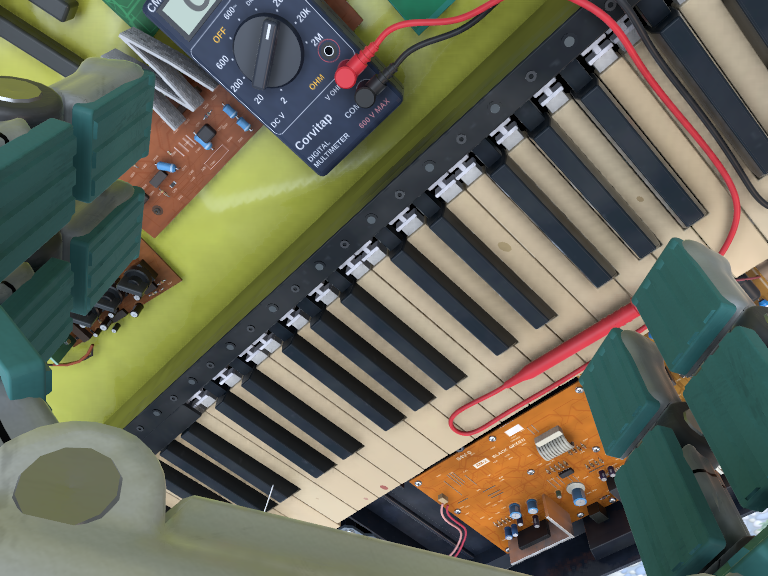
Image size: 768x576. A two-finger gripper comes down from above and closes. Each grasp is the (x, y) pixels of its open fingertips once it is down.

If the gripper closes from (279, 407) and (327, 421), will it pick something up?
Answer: No

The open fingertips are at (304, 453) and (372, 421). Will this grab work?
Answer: No

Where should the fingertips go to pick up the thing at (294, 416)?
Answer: [[287, 426], [319, 401]]

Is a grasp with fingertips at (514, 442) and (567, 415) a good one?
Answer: No

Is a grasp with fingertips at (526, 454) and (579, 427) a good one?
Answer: Yes

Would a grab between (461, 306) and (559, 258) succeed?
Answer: No

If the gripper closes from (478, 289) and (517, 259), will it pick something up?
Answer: Yes

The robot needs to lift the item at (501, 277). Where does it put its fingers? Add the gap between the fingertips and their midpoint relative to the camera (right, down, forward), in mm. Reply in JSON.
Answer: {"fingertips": [[469, 282], [512, 251]], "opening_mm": 29, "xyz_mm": [57, -11, 328]}

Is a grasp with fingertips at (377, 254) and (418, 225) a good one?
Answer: No

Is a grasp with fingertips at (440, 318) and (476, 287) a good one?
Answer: Yes

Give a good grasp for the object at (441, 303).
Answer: [[442, 314], [473, 290]]

